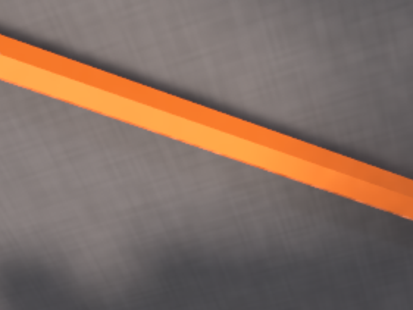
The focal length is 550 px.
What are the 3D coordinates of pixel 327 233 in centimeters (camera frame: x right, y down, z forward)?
(2.5, 1.6, 11.3)

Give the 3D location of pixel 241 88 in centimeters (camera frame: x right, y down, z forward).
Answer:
(0.6, -1.2, 9.9)

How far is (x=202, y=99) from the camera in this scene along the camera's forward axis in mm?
101

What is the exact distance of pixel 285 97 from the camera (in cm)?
10.0

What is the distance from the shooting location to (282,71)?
3.84 inches

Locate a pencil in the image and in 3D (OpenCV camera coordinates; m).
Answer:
(186,120), at (-0.004, -0.006, 0.095)

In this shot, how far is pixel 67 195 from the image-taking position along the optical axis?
11.1cm

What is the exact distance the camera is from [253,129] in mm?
97

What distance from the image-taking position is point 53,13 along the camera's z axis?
9.5 centimetres

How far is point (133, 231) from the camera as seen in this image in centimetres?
11.4

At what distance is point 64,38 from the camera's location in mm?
97
